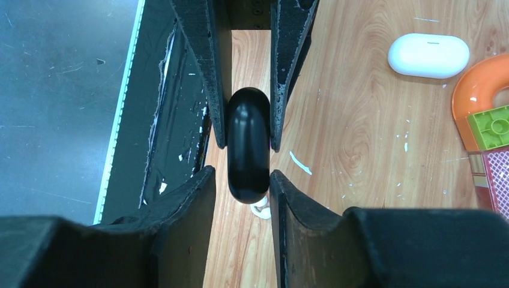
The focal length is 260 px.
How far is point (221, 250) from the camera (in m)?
0.294
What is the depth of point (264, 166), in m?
0.137
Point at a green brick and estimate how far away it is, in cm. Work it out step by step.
Location: (488, 122)
Endpoints: (487, 110), (497, 147)
Size in the image = sqrt((497 - 487)^2 + (147 - 110)^2) = 38 px
True size ≈ 3.1 cm
Distance from the camera = focal length * true size / size in the image = 260 * 3.1 / 38 = 21.2 cm
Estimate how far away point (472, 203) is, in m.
0.238
